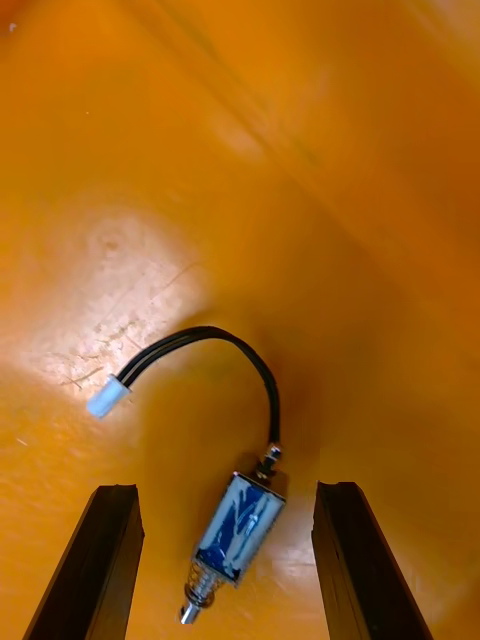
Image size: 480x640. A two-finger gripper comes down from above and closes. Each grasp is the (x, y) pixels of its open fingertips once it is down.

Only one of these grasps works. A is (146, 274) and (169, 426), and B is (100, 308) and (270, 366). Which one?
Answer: A

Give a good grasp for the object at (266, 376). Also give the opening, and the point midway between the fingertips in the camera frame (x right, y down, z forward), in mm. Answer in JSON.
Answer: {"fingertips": [[154, 251], [216, 417]], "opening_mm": 48, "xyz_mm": [-12, 7, 105]}

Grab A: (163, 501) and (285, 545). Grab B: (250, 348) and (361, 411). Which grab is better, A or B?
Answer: A

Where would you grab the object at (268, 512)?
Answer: [[168, 497], [284, 545]]

